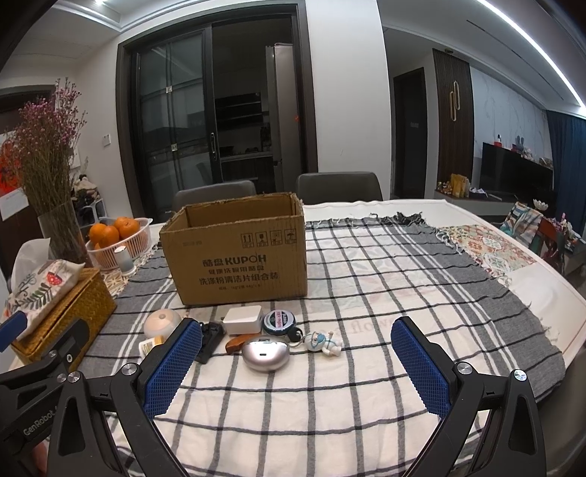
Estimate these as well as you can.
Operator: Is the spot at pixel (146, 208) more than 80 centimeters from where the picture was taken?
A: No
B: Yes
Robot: B
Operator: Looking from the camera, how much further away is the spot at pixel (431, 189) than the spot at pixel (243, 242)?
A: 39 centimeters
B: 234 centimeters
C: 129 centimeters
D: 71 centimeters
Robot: B
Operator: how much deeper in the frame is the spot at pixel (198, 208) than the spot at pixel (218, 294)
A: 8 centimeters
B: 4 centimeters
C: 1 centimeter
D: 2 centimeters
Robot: A
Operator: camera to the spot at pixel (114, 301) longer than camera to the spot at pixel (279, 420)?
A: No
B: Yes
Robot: B
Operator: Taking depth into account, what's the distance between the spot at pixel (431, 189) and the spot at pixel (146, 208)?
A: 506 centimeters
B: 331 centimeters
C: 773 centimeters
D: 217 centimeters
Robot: B
